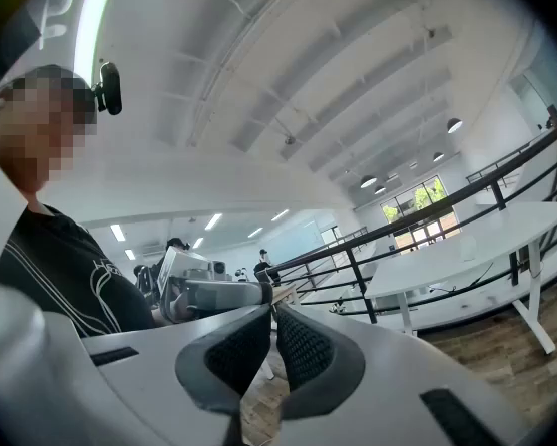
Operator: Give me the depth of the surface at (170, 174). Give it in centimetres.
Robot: Depth: 269.7 centimetres.
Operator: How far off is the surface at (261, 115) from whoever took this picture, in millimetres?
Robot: Somewhere near 3105 millimetres.
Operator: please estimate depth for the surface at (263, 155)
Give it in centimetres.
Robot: Roughly 442.7 centimetres.
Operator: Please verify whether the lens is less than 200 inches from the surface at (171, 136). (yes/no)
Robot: yes
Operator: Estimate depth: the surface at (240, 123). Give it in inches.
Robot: It's 122.7 inches away.
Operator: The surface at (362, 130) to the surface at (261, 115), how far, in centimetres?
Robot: Approximately 377.2 centimetres.
